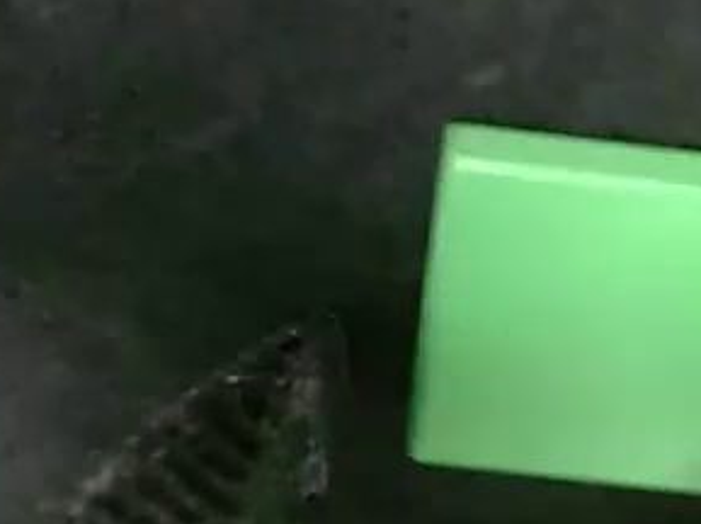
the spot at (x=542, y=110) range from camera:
0.108 metres
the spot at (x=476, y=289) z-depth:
0.107 metres
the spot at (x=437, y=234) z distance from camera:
0.105 metres
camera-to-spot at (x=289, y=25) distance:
0.106 metres
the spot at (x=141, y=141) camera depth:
0.113 metres
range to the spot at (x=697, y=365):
0.109 metres
